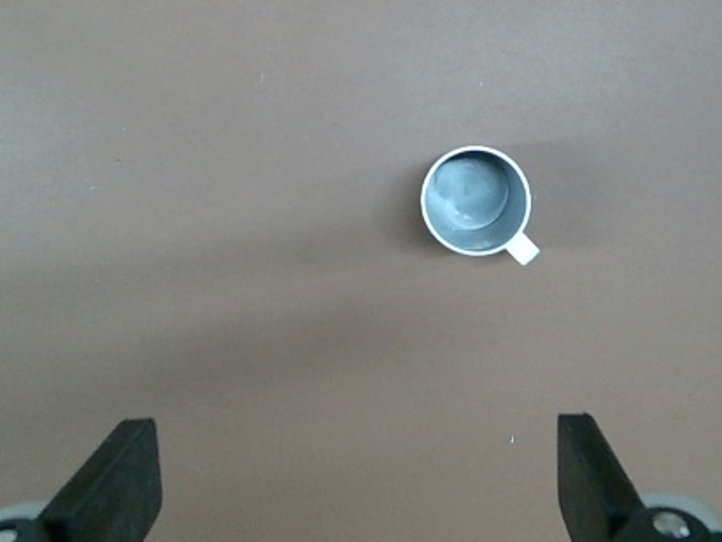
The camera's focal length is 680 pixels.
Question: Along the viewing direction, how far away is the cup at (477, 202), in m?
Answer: 0.595

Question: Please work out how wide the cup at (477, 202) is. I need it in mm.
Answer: 91

